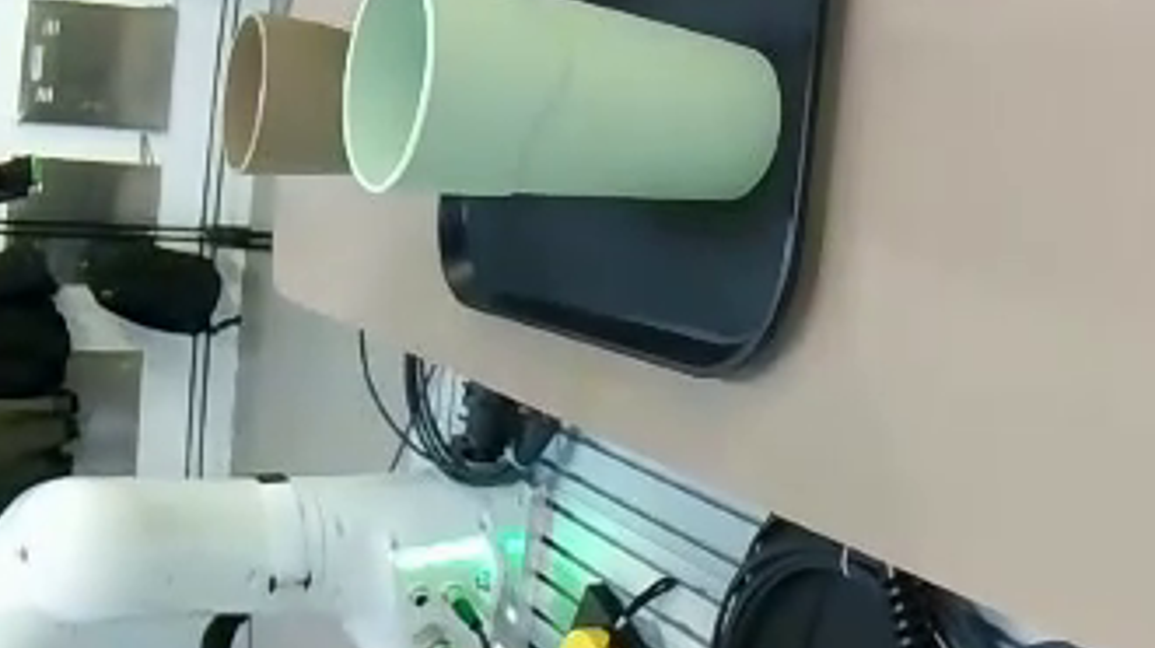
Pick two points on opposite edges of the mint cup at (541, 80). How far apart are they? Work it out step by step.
Real span ≈ 17.2 cm
Endpoints: (348, 73), (778, 90)
Apparent span = √((778 − 348)² + (90 − 73)²) = 430 px
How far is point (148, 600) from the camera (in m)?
0.903
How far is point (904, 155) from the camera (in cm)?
43.7
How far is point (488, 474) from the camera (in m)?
1.001
